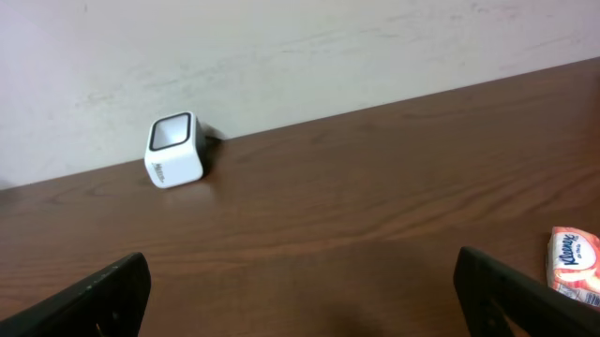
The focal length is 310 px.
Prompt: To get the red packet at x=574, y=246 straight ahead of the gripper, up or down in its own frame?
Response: Move down.

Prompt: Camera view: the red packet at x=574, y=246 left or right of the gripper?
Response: Right for the red packet at x=574, y=246.

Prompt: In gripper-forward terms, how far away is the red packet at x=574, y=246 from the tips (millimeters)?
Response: 111 millimeters in the pointing direction.

